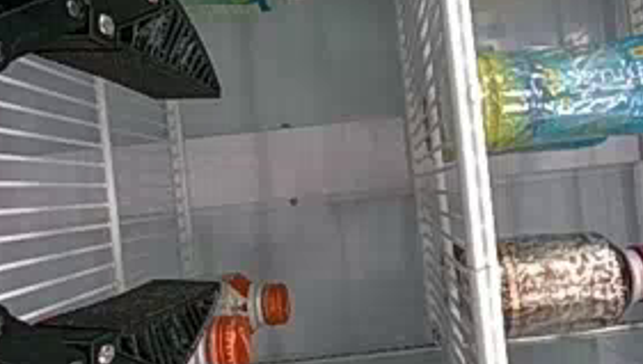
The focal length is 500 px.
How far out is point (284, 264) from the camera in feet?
2.015

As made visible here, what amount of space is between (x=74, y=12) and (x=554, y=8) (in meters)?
0.596

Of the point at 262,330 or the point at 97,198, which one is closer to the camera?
the point at 97,198

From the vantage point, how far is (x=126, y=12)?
0.137 metres

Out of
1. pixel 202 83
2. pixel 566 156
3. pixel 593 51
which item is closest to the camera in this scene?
pixel 202 83

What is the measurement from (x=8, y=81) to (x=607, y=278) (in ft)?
1.392

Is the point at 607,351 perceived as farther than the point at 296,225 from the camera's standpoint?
No

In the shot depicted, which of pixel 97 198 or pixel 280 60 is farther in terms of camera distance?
pixel 280 60

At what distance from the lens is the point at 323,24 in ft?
1.985

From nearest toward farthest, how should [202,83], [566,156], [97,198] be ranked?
[202,83] → [97,198] → [566,156]

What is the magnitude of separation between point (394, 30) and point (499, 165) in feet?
0.677

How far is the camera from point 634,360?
454 mm

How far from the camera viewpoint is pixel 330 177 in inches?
23.57

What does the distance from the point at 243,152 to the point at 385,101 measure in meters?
0.180

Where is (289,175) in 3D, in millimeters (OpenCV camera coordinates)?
(-36, -8, 605)

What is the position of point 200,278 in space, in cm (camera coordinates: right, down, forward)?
(-14.5, 11.7, 62.7)

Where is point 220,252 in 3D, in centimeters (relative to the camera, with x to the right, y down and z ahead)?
(-12.0, 8.6, 62.3)

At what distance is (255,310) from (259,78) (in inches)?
11.49

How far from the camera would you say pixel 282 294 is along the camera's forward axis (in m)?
0.463

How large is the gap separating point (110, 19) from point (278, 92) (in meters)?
0.488

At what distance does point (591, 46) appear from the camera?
11.87 inches

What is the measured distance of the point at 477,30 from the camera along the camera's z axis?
58.0 cm

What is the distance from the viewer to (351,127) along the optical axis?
1.944 ft
